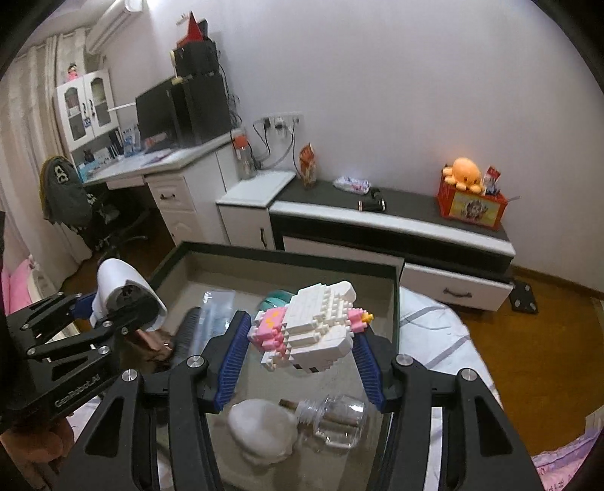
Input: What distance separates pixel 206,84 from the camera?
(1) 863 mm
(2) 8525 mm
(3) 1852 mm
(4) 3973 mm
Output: 1
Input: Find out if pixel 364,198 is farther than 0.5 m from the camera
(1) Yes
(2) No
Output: 1
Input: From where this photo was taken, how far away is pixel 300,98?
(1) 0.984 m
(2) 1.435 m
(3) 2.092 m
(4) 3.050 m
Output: 1
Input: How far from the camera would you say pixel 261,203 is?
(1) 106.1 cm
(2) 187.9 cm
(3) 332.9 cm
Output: 1
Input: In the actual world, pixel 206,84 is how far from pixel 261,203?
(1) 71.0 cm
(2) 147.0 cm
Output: 1
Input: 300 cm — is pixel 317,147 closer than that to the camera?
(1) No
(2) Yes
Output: 2
